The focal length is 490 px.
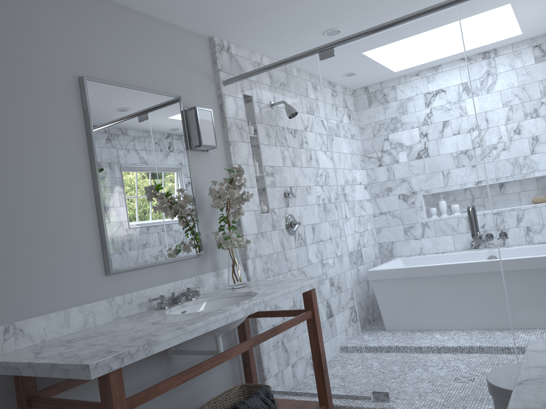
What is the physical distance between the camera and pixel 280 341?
5.69 m

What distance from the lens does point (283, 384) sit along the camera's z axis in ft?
18.5

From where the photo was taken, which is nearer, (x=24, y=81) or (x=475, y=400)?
(x=24, y=81)

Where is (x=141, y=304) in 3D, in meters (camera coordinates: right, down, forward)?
(-0.67, 0.51, 2.51)

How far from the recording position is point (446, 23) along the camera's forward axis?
21.7 feet

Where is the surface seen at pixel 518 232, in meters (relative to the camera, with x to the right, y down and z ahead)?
(2.98, 0.33, 5.99)

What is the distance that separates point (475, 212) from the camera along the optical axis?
4.34 m

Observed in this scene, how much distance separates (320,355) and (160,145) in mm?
1496

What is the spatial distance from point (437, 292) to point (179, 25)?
403 centimetres

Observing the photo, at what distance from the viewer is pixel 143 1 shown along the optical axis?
274 centimetres

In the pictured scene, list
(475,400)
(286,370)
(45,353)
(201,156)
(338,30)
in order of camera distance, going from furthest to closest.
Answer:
(286,370) → (475,400) → (338,30) → (201,156) → (45,353)

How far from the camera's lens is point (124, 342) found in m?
1.79

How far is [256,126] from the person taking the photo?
700 cm

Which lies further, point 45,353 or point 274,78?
point 274,78

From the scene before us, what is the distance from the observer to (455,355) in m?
4.91

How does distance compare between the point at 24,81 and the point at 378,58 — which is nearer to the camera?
the point at 24,81

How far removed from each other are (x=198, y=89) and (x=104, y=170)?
102cm

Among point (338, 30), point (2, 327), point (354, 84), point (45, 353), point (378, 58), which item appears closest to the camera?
point (45, 353)

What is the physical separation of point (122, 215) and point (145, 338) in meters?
0.87

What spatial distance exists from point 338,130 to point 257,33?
4.11 m

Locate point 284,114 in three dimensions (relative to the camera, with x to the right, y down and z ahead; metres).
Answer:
(0.17, -1.31, 7.15)

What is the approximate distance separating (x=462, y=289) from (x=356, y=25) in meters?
3.24

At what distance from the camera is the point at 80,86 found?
2422 mm
